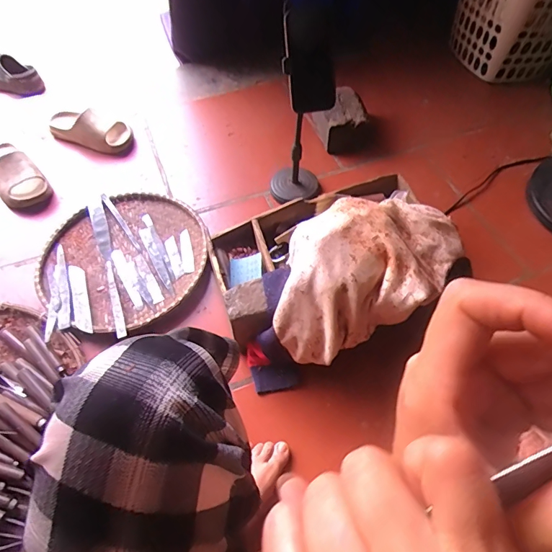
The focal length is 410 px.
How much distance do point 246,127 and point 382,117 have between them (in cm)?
34.9

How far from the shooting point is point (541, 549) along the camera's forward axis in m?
0.118

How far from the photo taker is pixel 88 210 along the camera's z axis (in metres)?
0.851

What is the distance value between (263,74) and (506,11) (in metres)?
0.597

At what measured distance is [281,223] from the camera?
0.789m

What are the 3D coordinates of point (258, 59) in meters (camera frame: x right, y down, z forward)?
(-0.048, -0.588, 1.128)

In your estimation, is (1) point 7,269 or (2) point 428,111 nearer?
(1) point 7,269

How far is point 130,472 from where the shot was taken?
23.5 centimetres

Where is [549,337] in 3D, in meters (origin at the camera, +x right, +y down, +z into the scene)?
(0.083, 0.019, 0.127)

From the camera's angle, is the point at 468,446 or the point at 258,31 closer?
the point at 468,446

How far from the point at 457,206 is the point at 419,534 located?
2.950ft

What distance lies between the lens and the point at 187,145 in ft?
3.302

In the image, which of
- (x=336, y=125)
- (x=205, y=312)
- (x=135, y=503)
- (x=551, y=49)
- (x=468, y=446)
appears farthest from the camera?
(x=551, y=49)

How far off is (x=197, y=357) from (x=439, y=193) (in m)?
0.805

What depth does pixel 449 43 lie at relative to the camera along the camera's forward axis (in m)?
1.161

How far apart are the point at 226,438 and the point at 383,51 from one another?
4.036 feet

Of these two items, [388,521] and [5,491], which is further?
[5,491]

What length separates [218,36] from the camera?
1.122 meters

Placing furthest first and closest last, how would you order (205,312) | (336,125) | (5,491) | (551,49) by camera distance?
(551,49), (336,125), (205,312), (5,491)

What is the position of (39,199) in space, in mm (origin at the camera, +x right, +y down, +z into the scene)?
(-508, -165, 878)

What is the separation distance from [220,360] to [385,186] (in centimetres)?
54.4

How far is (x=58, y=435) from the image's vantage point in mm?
243

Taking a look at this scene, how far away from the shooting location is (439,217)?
70.7cm
